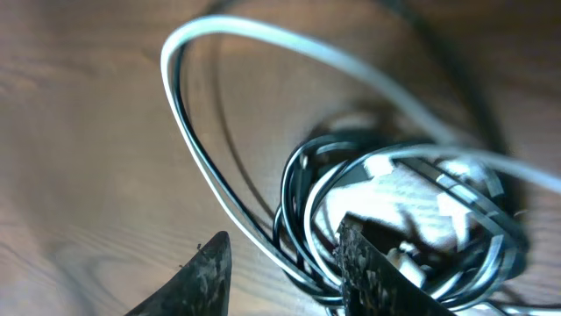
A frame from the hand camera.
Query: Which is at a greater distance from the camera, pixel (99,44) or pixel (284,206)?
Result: pixel (99,44)
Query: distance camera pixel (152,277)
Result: 27.9 centimetres
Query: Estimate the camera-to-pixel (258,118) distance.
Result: 18.0 centimetres
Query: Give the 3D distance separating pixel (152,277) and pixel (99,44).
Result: 21.9 centimetres
